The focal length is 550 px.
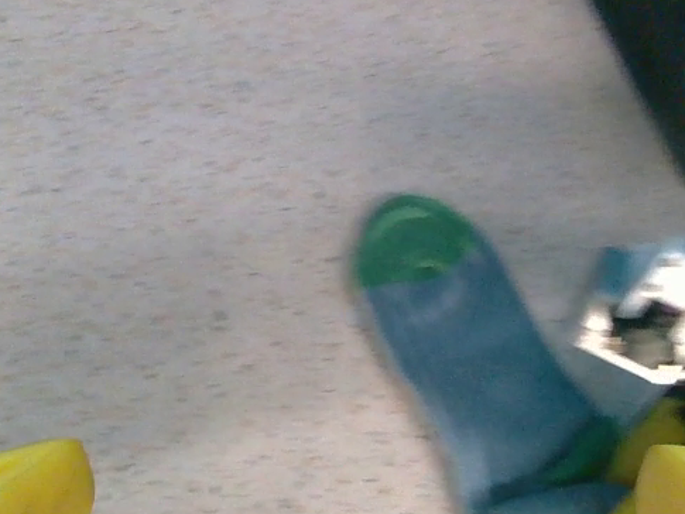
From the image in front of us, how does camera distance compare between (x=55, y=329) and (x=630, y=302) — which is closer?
(x=630, y=302)

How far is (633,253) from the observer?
188 mm

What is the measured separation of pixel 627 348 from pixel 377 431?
0.393ft

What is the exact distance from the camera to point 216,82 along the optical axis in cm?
32.2

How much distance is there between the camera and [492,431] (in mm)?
253

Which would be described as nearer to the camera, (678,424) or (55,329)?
(678,424)

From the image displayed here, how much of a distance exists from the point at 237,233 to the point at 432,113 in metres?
0.144

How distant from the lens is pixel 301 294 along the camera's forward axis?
0.275 metres

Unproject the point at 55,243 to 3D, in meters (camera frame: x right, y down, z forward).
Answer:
(-0.138, -0.006, 0.266)

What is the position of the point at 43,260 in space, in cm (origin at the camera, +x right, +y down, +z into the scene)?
(-14.1, 0.2, 26.1)

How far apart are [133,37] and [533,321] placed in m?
0.278

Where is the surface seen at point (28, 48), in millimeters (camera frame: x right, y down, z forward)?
(-175, -116, 311)

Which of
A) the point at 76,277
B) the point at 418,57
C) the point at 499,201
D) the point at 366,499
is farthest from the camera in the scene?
the point at 418,57

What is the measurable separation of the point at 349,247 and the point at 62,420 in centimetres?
15.4

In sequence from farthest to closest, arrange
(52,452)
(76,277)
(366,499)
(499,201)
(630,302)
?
(499,201), (76,277), (366,499), (630,302), (52,452)

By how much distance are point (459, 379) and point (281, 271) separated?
0.102 meters

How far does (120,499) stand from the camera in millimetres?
224

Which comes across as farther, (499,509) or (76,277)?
(76,277)

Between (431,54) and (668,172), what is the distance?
6.76 inches

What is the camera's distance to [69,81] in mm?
306

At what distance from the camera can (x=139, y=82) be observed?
0.313 meters

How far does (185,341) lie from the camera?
0.840ft

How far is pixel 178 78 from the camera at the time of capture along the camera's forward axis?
31.9 centimetres
